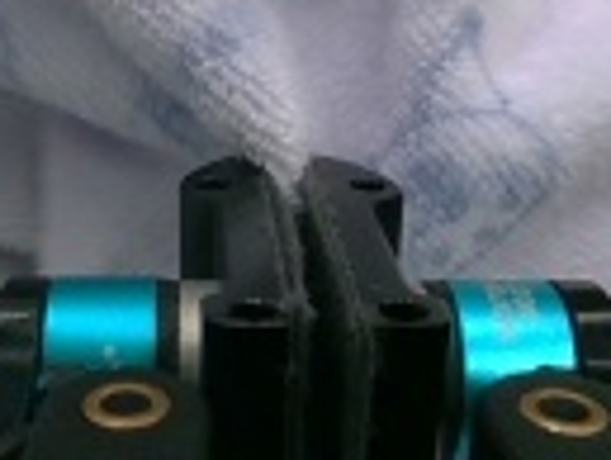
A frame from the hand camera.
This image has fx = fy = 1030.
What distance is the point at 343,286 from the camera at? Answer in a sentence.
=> In camera coordinates, the point at 343,286 has a depth of 3.3 in.
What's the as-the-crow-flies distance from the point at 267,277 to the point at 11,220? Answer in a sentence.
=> As the crow flies, the point at 267,277 to the point at 11,220 is 2.6 in.
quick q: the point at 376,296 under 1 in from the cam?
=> no
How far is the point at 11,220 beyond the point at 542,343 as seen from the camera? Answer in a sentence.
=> Relative to the camera, the point at 11,220 is deeper than the point at 542,343 by 2.2 in.
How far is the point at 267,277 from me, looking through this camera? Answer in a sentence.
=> The distance from the camera to the point at 267,277 comes out to 3.4 in.
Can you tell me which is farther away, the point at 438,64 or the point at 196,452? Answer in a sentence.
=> In this photo, of the point at 438,64 and the point at 196,452, the more distant one is the point at 438,64.
